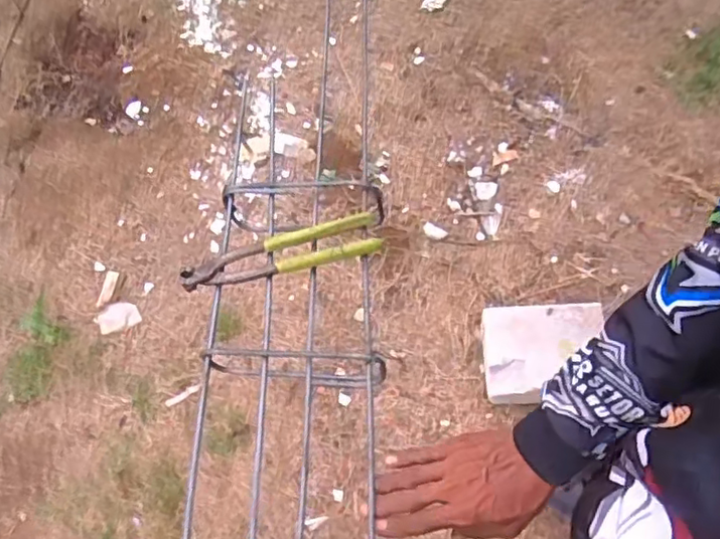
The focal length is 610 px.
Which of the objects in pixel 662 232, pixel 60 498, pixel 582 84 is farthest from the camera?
pixel 582 84

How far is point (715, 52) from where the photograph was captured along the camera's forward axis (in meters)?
1.734

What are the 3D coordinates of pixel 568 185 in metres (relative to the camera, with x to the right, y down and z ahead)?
(0.549, -0.221, 1.610)

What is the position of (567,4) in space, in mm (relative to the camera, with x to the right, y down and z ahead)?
(614, -785, 1810)

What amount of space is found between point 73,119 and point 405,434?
1293mm

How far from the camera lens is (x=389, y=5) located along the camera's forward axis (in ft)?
6.230

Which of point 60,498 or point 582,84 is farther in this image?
point 582,84

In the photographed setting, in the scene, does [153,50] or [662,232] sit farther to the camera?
[153,50]

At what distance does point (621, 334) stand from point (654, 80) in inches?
58.33

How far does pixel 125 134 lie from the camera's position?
5.582 ft

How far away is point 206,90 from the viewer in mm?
1721

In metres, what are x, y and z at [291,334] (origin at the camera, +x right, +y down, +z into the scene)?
(-0.168, 0.159, 1.500)

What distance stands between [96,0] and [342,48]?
2.741 feet

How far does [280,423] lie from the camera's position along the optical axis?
1401 millimetres

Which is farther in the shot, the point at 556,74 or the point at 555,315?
the point at 556,74

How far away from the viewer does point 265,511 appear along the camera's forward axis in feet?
4.396

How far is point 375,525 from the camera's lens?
0.551 meters

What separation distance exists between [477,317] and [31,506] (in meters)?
1.091

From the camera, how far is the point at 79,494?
4.413ft

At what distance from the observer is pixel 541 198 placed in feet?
5.286

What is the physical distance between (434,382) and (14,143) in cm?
134.2

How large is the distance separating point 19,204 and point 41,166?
0.390ft

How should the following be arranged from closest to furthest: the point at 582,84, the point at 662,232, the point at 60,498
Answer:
the point at 60,498 → the point at 662,232 → the point at 582,84
